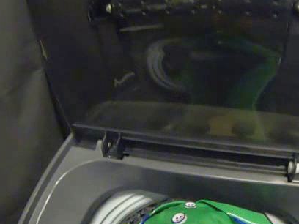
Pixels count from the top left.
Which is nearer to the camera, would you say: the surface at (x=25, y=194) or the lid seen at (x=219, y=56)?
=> The lid seen at (x=219, y=56)
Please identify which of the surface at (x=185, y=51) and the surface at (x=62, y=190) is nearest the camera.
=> The surface at (x=185, y=51)
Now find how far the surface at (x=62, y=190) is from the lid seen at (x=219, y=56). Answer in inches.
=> 9.3 inches
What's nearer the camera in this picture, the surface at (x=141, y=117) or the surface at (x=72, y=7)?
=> The surface at (x=72, y=7)
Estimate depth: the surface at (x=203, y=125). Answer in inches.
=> 9.3 inches
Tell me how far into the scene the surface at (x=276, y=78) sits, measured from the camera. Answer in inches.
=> 7.1 inches
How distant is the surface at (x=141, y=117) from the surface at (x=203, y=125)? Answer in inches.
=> 2.7 inches
